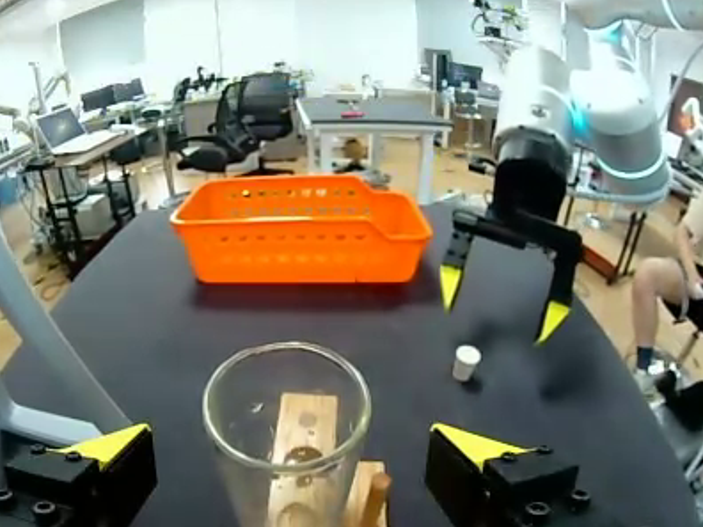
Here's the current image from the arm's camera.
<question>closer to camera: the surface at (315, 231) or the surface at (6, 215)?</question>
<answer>The surface at (315, 231)</answer>
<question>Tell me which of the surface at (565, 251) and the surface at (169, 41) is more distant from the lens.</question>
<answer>The surface at (169, 41)</answer>
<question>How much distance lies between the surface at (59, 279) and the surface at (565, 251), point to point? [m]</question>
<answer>Around 2.43 m</answer>
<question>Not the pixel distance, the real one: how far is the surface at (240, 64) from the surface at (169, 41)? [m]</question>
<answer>Around 1.16 m</answer>
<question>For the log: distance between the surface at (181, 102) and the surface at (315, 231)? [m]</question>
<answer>Around 2.34 m</answer>
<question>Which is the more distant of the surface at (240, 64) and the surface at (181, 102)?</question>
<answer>The surface at (240, 64)</answer>
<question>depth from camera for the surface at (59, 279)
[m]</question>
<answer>Around 1.77 m</answer>
